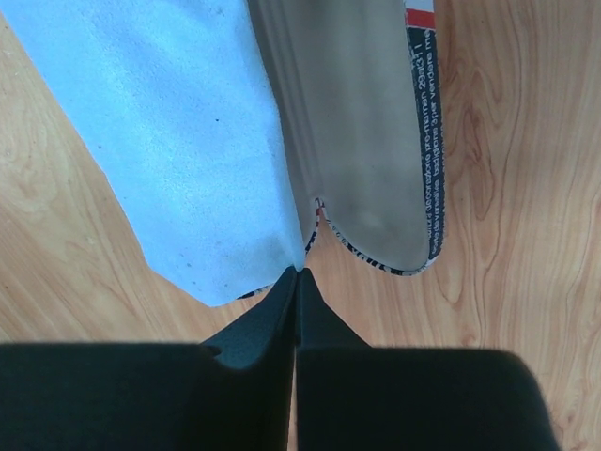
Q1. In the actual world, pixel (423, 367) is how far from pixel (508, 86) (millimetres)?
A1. 157 mm.

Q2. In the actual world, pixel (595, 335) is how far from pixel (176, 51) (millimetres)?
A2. 253 mm.

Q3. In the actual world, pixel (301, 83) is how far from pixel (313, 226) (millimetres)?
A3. 60 mm.

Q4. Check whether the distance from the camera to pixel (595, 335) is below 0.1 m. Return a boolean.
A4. False

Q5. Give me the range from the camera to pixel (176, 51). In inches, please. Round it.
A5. 4 in.

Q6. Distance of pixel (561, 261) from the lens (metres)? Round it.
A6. 0.20 m.

